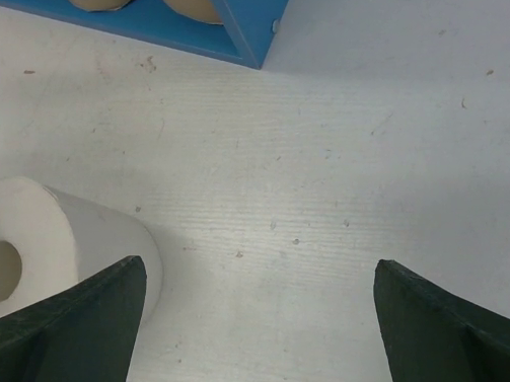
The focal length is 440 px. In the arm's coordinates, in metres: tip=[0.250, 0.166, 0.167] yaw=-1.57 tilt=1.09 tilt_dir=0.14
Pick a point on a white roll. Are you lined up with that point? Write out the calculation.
White roll: pixel (39, 238)
Where the gripper would land if it went straight down: (322, 285)
Error right in the image: about -0.148 m
Error up in the image: about 0.024 m
Image right, in the arm's axes = (cos(yaw), sin(yaw)) = (cos(-1.57), sin(-1.57)) = (0.001, -1.000)
Image up, in the arm's axes = (-sin(yaw), cos(yaw)) = (1.000, 0.001)
Move = error right * image right + error up * image up = -0.148 * (0.001, -1.000) + 0.024 * (1.000, 0.001) = (0.024, 0.148) m
New position = tip + move = (0.250, 0.166) + (0.024, 0.148) = (0.274, 0.314) m
Distance to move = sqrt(0.024^2 + 0.148^2) = 0.150 m
Lined up (within 0.02 m)? 0.150 >= 0.02, so no
